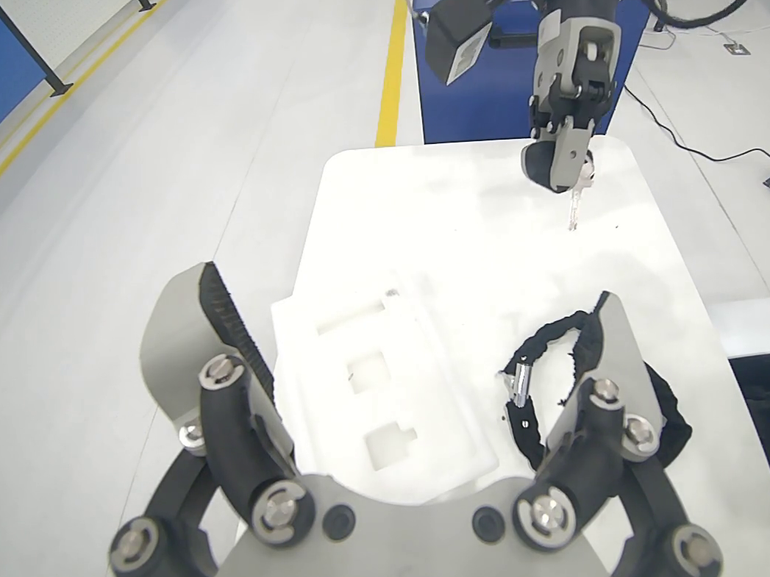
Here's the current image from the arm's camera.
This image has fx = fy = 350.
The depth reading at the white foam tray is 42.4 cm.
